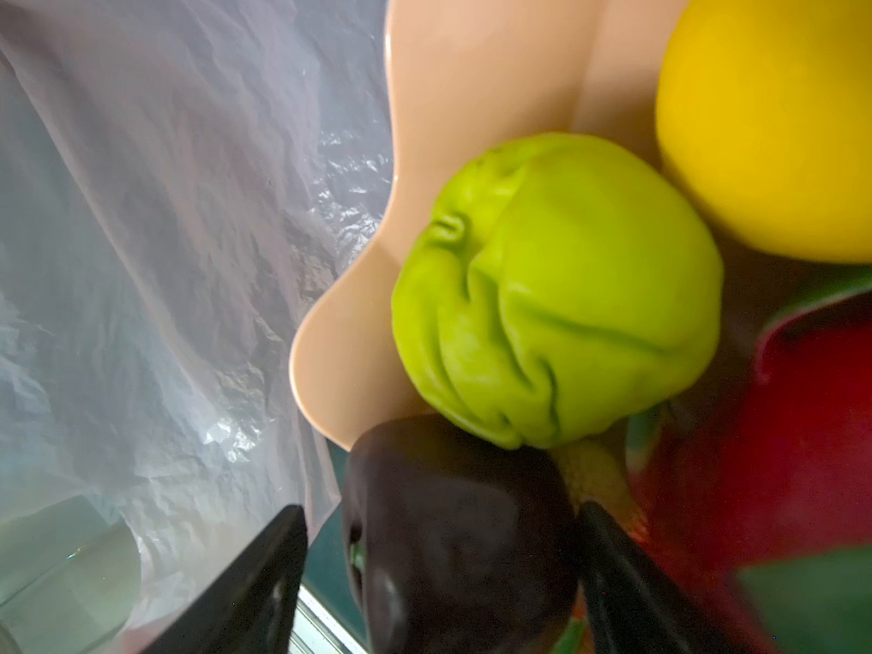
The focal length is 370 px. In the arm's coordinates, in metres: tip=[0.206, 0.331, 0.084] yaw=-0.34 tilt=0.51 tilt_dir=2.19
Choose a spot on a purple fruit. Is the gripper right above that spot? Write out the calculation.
Purple fruit: at (454, 555)
Spot straight below the gripper: (431, 528)
Error right in the image ≈ 0.013 m
Error up in the image ≈ 0.011 m, after correcting for the viewing angle (in raw pixels, the point is below the landing spot)
Image right, in the arm's axes = (cos(yaw), sin(yaw)) = (cos(-0.34), sin(-0.34)) = (0.943, -0.333)
Image up, in the arm's axes = (-sin(yaw), cos(yaw)) = (0.333, 0.943)
Move = error right * image right + error up * image up = 0.013 * (0.943, -0.333) + 0.011 * (0.333, 0.943) = (0.016, 0.006) m
New position = tip + move = (0.206, 0.331) + (0.016, 0.006) = (0.222, 0.337) m
Length of the move = sqrt(0.016^2 + 0.006^2) = 0.017 m
Lined up (within 0.02 m)? 0.017 < 0.02, so yes
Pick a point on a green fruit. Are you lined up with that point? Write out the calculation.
Green fruit: at (562, 294)
Spot straight below the gripper: (431, 528)
Error right in the image ≈ 0.029 m
Error up in the image ≈ 0.059 m
Image right, in the arm's axes = (cos(yaw), sin(yaw)) = (cos(-0.34), sin(-0.34)) = (0.943, -0.333)
Image up, in the arm's axes = (-sin(yaw), cos(yaw)) = (0.333, 0.943)
Move = error right * image right + error up * image up = 0.029 * (0.943, -0.333) + 0.059 * (0.333, 0.943) = (0.047, 0.046) m
New position = tip + move = (0.206, 0.331) + (0.047, 0.046) = (0.253, 0.377) m
Length of the move = sqrt(0.047^2 + 0.046^2) = 0.066 m
Lined up (within 0.02 m)? 0.066 >= 0.02, so no
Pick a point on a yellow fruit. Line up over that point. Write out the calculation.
Yellow fruit: at (806, 124)
Spot straight below the gripper: (431, 528)
Error right in the image ≈ 0.059 m
Error up in the image ≈ 0.082 m
Image right, in the arm's axes = (cos(yaw), sin(yaw)) = (cos(-0.34), sin(-0.34)) = (0.943, -0.333)
Image up, in the arm's axes = (-sin(yaw), cos(yaw)) = (0.333, 0.943)
Move = error right * image right + error up * image up = 0.059 * (0.943, -0.333) + 0.082 * (0.333, 0.943) = (0.083, 0.058) m
New position = tip + move = (0.206, 0.331) + (0.083, 0.058) = (0.289, 0.389) m
Length of the move = sqrt(0.083^2 + 0.058^2) = 0.101 m
Lined up before moving (within 0.02 m)? 0.101 >= 0.02, so no
